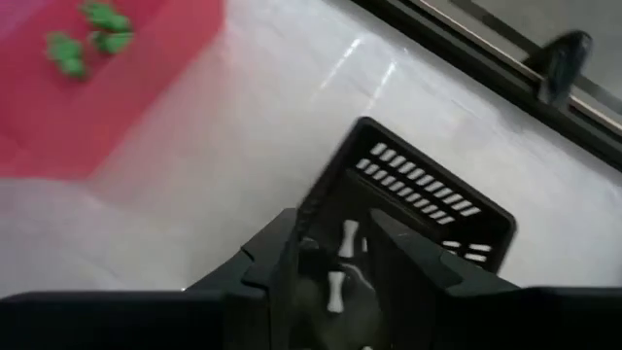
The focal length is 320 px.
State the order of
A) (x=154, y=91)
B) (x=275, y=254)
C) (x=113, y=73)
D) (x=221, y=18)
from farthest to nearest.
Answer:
(x=221, y=18) > (x=154, y=91) > (x=113, y=73) > (x=275, y=254)

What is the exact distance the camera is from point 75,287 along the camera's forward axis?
189mm

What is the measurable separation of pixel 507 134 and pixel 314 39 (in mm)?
176

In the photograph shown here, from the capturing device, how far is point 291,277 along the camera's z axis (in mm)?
85

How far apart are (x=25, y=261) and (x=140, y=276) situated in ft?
0.220

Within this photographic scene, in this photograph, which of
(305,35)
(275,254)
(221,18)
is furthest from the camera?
(305,35)

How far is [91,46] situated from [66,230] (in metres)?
0.128

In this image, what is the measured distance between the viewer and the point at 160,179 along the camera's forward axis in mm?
211

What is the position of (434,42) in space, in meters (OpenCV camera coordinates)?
(0.104, -0.108, 0.260)

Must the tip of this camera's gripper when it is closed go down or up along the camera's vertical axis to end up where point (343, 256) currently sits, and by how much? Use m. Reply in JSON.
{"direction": "down", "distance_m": 0.037}

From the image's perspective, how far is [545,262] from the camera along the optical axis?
9.29 inches

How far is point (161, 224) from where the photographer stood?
0.673 feet

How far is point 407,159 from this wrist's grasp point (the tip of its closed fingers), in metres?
0.097

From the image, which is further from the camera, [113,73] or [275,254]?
[113,73]

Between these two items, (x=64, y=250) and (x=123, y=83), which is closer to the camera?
(x=123, y=83)

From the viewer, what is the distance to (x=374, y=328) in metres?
0.203

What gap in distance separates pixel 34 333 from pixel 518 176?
0.959 feet

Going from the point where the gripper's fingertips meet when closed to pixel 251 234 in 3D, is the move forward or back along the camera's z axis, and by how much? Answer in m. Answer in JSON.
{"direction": "forward", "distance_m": 0.102}

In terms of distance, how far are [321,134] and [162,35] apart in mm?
119

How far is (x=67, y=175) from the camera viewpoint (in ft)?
0.598

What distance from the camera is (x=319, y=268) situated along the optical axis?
0.683ft

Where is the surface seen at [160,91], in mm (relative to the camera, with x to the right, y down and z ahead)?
(-103, -56, 219)

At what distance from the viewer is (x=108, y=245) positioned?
0.648 ft

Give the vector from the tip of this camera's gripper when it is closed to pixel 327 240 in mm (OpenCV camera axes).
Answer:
(1, 27, 104)

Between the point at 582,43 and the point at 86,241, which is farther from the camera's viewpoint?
the point at 582,43

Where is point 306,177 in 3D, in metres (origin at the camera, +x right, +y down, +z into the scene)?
(-0.002, 0.003, 0.226)

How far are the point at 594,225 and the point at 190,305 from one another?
32.3 cm
